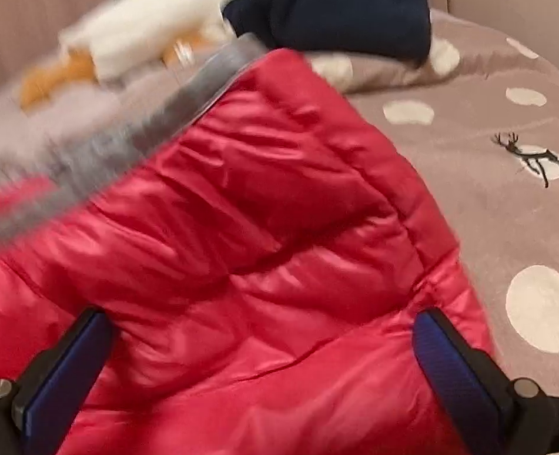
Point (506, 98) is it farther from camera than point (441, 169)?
Yes.
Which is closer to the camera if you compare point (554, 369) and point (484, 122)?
point (554, 369)
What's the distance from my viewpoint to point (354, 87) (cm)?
44.4
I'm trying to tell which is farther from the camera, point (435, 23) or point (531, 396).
point (435, 23)
